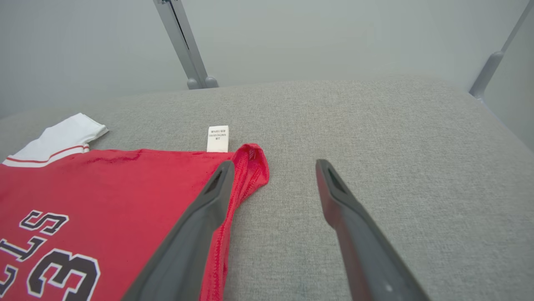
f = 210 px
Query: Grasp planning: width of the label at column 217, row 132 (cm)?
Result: The true width of the label at column 217, row 132 is 2.6 cm.
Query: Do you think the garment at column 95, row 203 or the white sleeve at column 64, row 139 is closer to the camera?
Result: Of the white sleeve at column 64, row 139 and the garment at column 95, row 203, the one nearer the lens is the garment.
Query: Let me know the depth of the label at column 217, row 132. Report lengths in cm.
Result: The camera sees the label at column 217, row 132 at a depth of 25.9 cm.
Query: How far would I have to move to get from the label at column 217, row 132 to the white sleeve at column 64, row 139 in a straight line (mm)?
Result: The distance from the label at column 217, row 132 to the white sleeve at column 64, row 139 is 267 mm.
